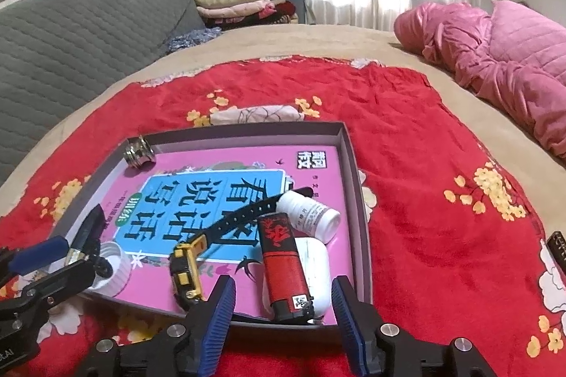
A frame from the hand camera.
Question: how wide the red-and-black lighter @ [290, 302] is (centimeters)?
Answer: 2.2

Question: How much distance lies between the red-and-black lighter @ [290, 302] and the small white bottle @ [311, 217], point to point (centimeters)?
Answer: 7.0

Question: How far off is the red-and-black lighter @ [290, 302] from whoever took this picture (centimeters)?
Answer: 13.0

